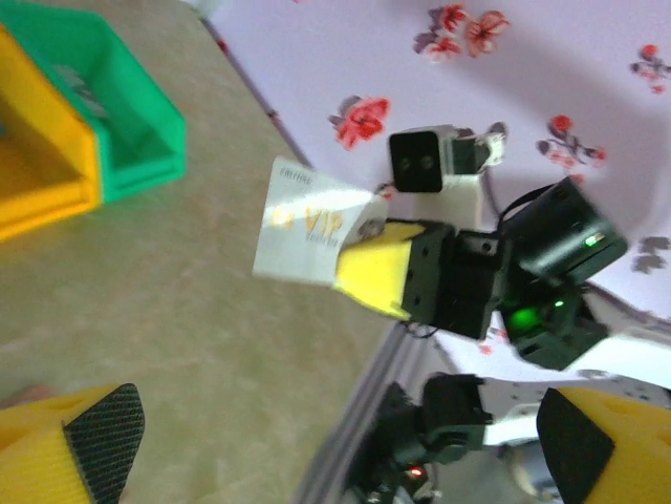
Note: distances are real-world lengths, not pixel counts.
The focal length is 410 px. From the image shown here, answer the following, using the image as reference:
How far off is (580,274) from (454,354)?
557 millimetres

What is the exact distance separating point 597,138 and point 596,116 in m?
0.03

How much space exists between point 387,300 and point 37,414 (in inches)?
6.64

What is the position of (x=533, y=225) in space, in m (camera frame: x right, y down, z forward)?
(0.143, -0.019, 0.296)

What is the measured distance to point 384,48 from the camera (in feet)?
2.32

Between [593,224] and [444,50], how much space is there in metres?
0.51

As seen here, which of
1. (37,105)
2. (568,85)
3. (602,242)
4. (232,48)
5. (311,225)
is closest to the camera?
(311,225)

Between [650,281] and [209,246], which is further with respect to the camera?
[650,281]

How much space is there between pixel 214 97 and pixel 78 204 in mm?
389

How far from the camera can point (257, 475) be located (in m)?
0.39

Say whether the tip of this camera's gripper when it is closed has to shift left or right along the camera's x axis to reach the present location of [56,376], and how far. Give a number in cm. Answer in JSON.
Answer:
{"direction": "left", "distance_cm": 21.2}

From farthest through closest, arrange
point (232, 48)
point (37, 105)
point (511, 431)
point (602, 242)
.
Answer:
point (232, 48)
point (511, 431)
point (37, 105)
point (602, 242)

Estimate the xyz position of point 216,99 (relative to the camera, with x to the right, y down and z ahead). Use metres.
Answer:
(-0.197, -0.252, 0.680)

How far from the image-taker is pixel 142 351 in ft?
1.21

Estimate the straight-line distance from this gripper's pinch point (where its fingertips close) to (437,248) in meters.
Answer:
0.16

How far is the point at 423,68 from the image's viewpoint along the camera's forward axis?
0.69 meters

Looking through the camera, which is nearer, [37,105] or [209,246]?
[37,105]

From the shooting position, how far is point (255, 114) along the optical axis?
0.75m

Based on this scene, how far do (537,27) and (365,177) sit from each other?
36.1cm

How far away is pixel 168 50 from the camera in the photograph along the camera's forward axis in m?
0.64

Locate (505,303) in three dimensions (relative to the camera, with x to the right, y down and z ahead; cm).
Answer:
(14.0, 4.3, 33.8)

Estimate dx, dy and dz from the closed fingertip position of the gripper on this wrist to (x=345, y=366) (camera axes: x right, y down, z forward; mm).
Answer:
(13, 131, 481)

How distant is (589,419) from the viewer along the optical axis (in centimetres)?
7.6

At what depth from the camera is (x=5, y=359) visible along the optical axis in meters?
0.29

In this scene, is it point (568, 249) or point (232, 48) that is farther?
point (232, 48)

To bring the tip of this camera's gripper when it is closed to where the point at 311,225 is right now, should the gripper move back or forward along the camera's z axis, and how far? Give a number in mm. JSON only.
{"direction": "forward", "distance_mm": 107}

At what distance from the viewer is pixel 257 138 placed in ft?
2.35
